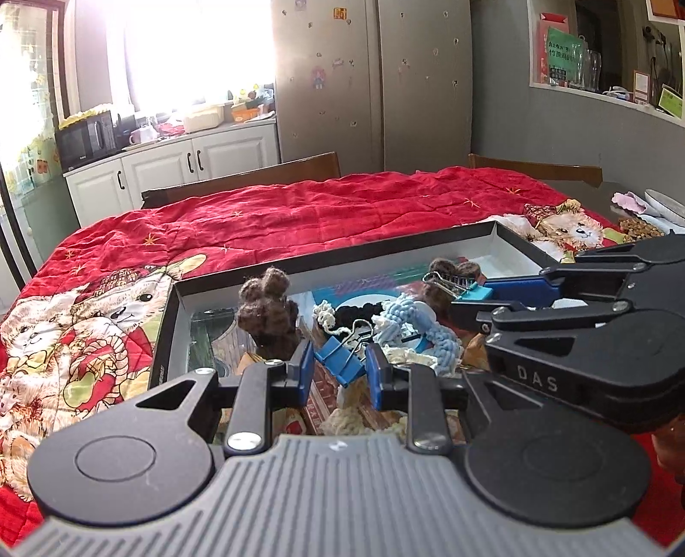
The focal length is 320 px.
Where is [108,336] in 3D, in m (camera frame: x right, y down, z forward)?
(-0.216, 0.060, 0.237)

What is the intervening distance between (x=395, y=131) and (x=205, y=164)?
3.242 feet

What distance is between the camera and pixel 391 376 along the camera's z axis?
100 mm

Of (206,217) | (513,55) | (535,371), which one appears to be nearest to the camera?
(535,371)

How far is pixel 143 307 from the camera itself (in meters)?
0.27

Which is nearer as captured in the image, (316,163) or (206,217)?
(206,217)

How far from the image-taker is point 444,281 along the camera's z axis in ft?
0.74

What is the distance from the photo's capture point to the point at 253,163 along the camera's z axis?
1.58 meters

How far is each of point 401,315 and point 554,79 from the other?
48.66 inches

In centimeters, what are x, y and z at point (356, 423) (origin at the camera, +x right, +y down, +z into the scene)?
(0.9, 7.9, 15.4)

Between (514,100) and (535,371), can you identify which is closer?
(535,371)

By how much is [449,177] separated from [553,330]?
1.615 feet

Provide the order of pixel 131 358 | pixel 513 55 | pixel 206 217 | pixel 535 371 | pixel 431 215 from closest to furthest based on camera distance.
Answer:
1. pixel 535 371
2. pixel 131 358
3. pixel 431 215
4. pixel 206 217
5. pixel 513 55

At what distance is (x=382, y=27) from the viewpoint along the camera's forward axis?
1031 millimetres

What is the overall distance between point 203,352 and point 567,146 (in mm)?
1253

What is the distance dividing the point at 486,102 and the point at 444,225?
1.27 metres

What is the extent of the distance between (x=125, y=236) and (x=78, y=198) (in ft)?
5.44

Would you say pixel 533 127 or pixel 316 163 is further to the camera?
pixel 533 127

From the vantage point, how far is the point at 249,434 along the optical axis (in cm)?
6.3

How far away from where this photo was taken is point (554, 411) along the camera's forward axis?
0.06 meters

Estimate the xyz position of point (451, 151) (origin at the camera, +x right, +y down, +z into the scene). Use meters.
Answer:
(0.533, -0.573, 1.372)

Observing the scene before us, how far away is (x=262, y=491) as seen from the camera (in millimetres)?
45

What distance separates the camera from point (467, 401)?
0.278 feet
